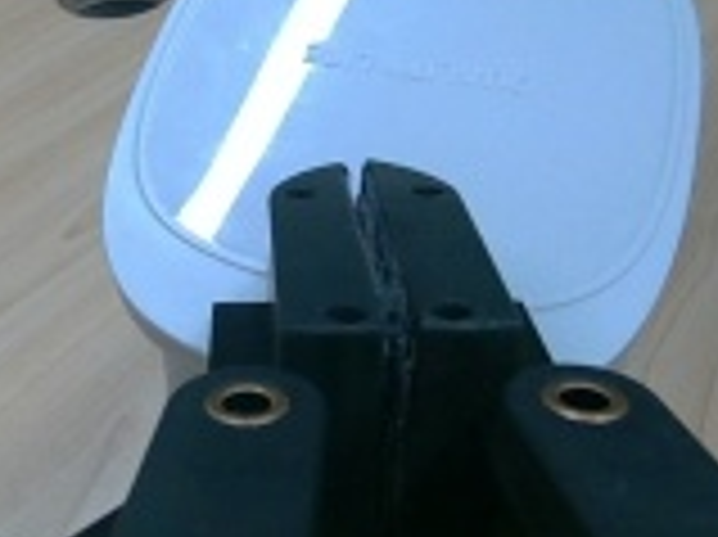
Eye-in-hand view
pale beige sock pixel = Not in view.
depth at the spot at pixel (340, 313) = 9 cm.
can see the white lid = Yes.
